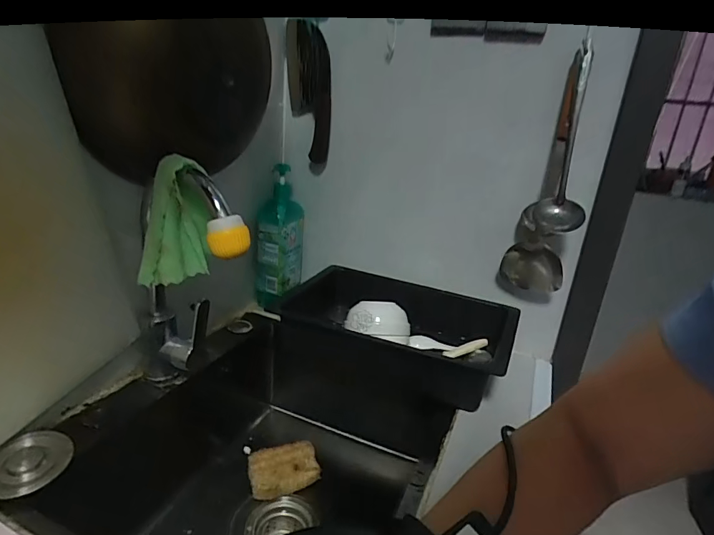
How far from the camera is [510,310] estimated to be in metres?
0.748

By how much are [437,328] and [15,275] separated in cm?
61.5

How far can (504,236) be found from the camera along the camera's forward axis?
3.716ft

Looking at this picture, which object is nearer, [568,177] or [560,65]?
[568,177]

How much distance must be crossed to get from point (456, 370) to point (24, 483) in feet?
1.636

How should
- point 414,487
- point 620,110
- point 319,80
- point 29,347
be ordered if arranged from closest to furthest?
point 414,487 → point 29,347 → point 620,110 → point 319,80

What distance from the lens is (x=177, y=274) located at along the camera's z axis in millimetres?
515

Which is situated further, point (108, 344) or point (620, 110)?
point (620, 110)

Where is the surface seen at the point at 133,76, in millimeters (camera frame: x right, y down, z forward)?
(-286, -245, 560)

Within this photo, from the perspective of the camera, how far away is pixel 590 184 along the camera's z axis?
0.666 m

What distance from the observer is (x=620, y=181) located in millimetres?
678

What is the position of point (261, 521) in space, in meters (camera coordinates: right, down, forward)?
(-0.144, 0.382, 0.657)

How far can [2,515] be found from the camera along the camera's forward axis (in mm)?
414

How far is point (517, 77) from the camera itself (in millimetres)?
701

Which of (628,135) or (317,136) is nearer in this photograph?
(628,135)

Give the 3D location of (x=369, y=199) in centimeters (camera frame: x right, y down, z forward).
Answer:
(2.3, -13.0, 83.0)

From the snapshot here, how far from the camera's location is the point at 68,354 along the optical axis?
57.9cm

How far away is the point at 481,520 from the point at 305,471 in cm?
47.9

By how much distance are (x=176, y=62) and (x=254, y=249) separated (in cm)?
34.2

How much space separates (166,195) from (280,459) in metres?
0.435

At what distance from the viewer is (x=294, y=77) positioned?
29.88 inches

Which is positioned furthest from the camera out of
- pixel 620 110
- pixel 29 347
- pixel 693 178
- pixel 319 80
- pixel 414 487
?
pixel 693 178

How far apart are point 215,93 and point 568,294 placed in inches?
24.91
